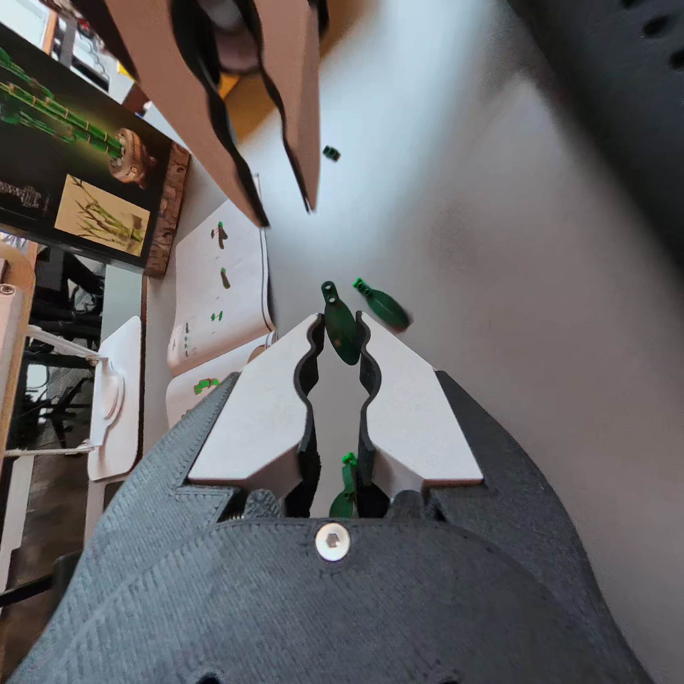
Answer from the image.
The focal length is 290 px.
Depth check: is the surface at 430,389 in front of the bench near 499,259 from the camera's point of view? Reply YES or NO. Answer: YES.
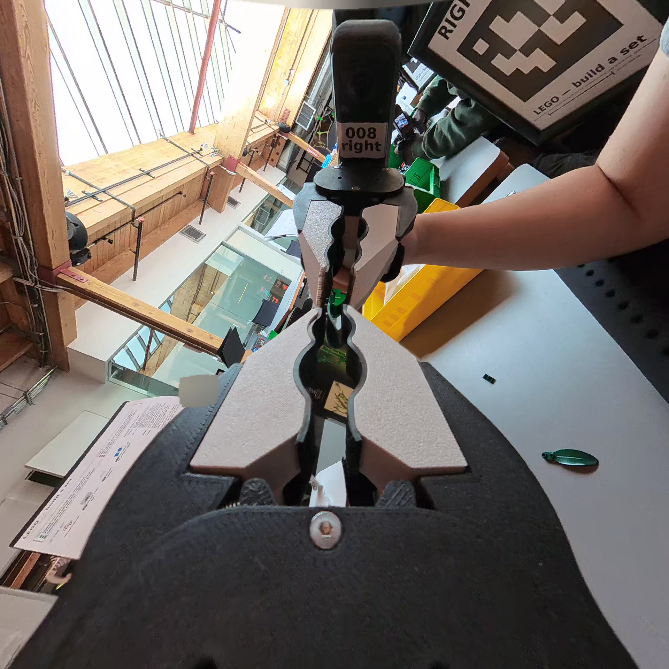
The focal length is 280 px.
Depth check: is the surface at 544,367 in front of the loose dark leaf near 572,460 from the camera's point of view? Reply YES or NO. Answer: NO.
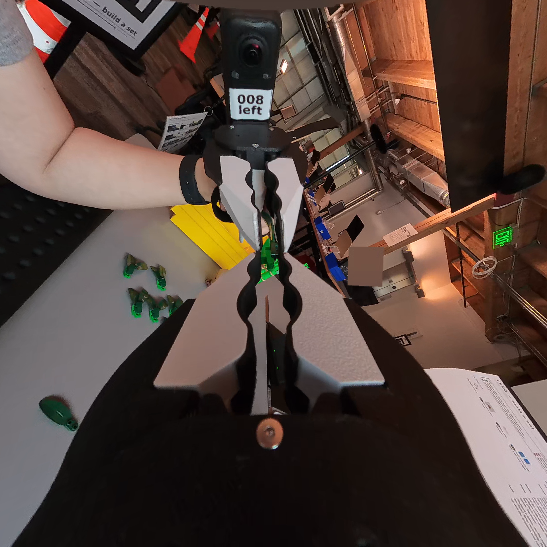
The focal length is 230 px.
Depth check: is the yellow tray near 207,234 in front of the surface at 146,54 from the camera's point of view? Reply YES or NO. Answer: YES.
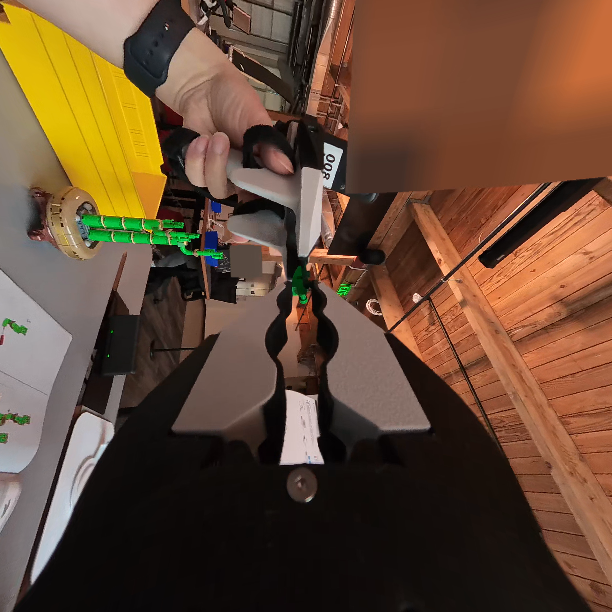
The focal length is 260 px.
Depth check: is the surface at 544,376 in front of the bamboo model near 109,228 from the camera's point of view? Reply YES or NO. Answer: NO.
